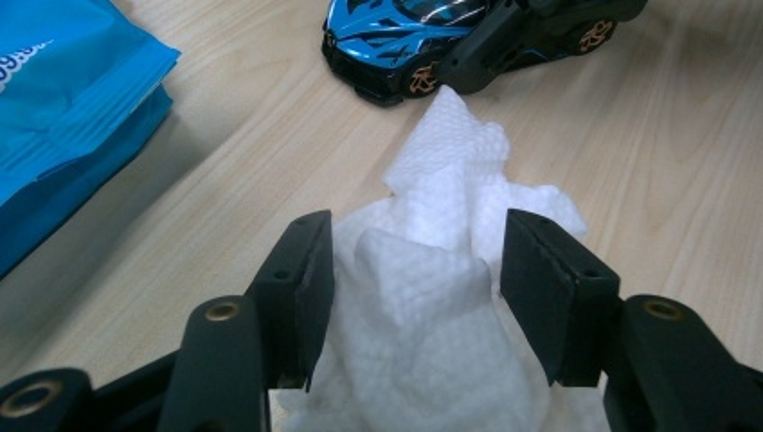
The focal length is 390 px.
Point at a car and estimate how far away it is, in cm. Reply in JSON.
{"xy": [393, 40], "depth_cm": 16.2}
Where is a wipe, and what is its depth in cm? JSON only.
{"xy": [430, 368], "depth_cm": 7.8}
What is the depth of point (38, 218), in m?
0.119
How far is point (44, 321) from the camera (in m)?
0.118
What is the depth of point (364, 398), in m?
0.079
